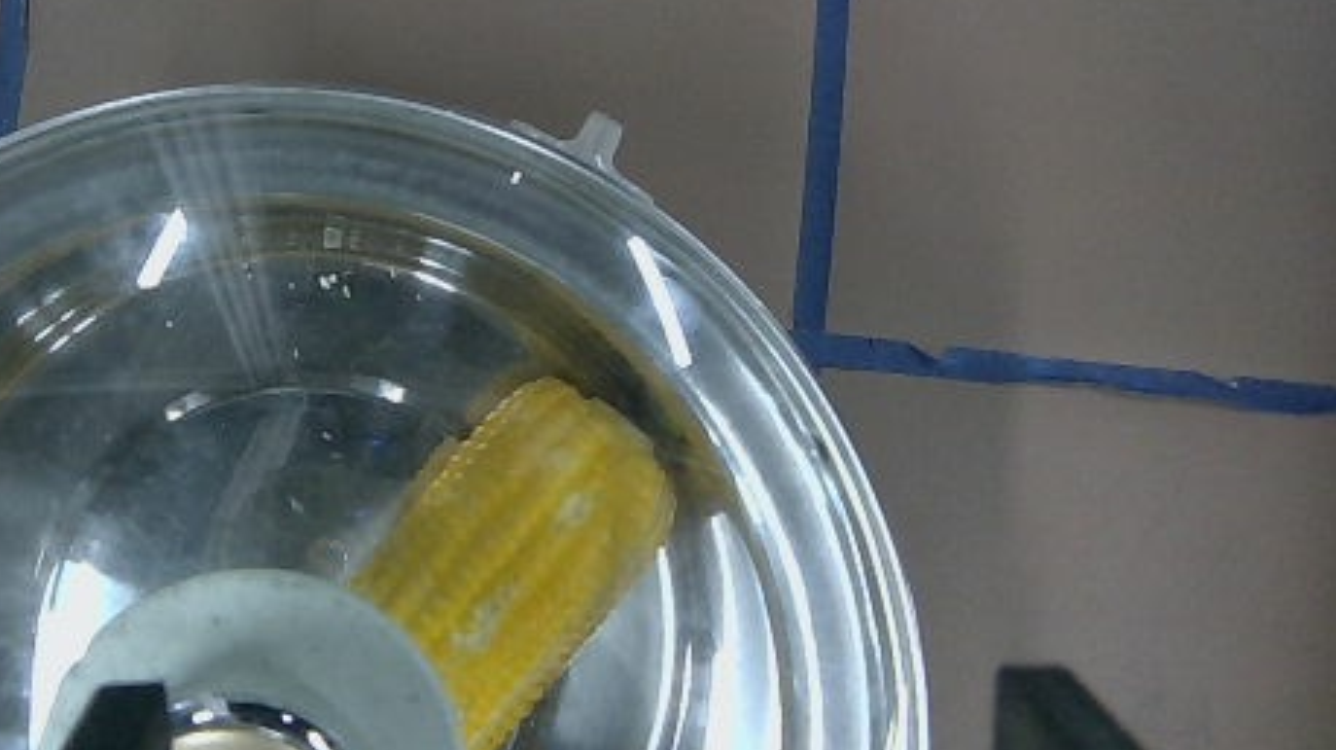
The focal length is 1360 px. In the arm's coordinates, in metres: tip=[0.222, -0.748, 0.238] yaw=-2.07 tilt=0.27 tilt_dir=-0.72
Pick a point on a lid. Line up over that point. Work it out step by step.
Lid: at (170, 337)
Going straight down, the gripper lands at: (493, 576)
Gap right in the picture ≈ -0.078 m
Gap up in the picture ≈ 0.057 m
Picture right, in the arm's axes = (cos(yaw), sin(yaw)) = (cos(-2.07), sin(-2.07)) = (-0.479, -0.878)
Picture up, in the arm's axes = (-sin(yaw), cos(yaw)) = (0.878, -0.479)
Move = gap right * picture right + gap up * picture up = -0.078 * (-0.479, -0.878) + 0.057 * (0.878, -0.479) = (0.087, 0.041) m
Target = tip + move = (0.222, -0.748) + (0.087, 0.041) = (0.309, -0.707) m
Distance to move = sqrt(0.087^2 + 0.041^2) = 0.096 m
Lined up before the move (within 0.02 m)? 0.096 >= 0.02, so no
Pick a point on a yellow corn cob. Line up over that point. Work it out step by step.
Yellow corn cob: at (520, 535)
Going straight down, the gripper lands at: (493, 576)
Gap right in the picture ≈ 0.006 m
Gap up in the picture ≈ 0.009 m
Picture right, in the arm's axes = (cos(yaw), sin(yaw)) = (cos(-2.07), sin(-2.07)) = (-0.479, -0.878)
Picture up, in the arm's axes = (-sin(yaw), cos(yaw)) = (0.878, -0.479)
Move = gap right * picture right + gap up * picture up = 0.006 * (-0.479, -0.878) + 0.009 * (0.878, -0.479) = (0.005, -0.010) m
Target = tip + move = (0.222, -0.748) + (0.005, -0.010) = (0.227, -0.758) m
Distance to move = sqrt(0.005^2 + (-0.010)^2) = 0.011 m
Lined up before the move (within 0.02 m)? 0.011 < 0.02, so yes
